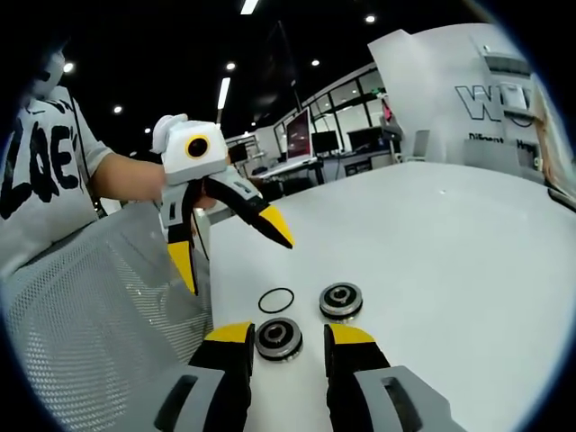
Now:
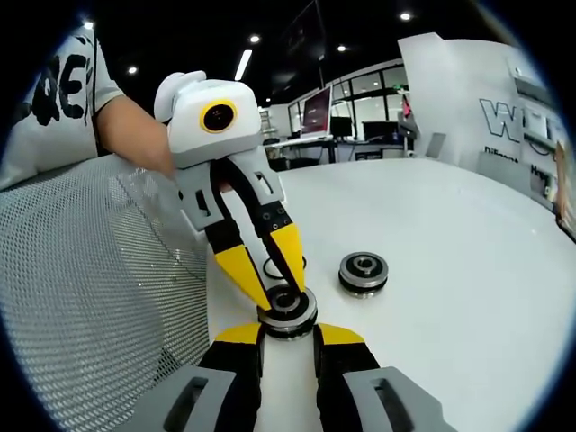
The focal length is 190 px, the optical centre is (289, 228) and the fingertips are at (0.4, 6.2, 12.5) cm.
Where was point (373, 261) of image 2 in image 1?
[347, 291]
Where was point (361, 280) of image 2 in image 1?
[339, 309]
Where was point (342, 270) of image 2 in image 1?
[321, 304]
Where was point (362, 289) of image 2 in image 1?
[341, 316]
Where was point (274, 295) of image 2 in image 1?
[266, 329]
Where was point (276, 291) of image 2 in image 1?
[268, 325]
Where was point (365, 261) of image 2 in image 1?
[341, 292]
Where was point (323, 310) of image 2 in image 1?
[307, 337]
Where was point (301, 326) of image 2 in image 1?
[288, 352]
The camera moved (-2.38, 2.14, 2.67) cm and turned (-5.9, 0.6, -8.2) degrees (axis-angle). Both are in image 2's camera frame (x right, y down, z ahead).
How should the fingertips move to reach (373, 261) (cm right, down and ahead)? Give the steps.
Match in image 1: (347, 291)
Lens distortion: small
Without the rotation = (347, 291) rotated by (5.9, -0.6, 8.2) degrees = (335, 277)
Parallax in x = 335 - 373 = -38 px
Pixels from centre = 335 - 289 = 46 px
Depth = (focal length × move right - pixels from centre × move ahead) / parallax = (190 × (-2.38) - 46 × 2.67) / (-38) = (-452.2 - 122.82) / (-38) = -575.02 / (-38) = 15.1 cm
Right of the camera ≈ 7.1 cm
Down from the camera ≈ 2.8 cm
Offset = (right, down, depth) - fingertips = (7.1, 2.8, 15.1) - (0.4, 6.2, 12.5) = (6.7, -3.4, 2.6) cm
Would the fingertips close on that exact spot? no
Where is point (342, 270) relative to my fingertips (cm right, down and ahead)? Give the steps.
Match in image 1: (321, 304)
Lens distortion: small
Without the rotation = (321, 304) rotated by (5.9, -0.6, 8.2) degrees = (308, 286)
Parallax in x = 308 - 342 = -34 px
Pixels from centre = 308 - 289 = 19 px
Depth = (focal length × move right - pixels from centre × move ahead) / parallax = (190 × (-2.38) - 19 × 2.67) / (-34) = (-452.2 - 50.73) / (-34) = -502.93 / (-34) = 14.8 cm
Right of the camera ≈ 4.3 cm
Down from the camera ≈ 3.4 cm
Offset = (right, down, depth) - fingertips = (4.3, 3.4, 14.8) - (0.4, 6.2, 12.5) = (3.9, -2.8, 2.3) cm
Would the fingertips close on that exact spot? no
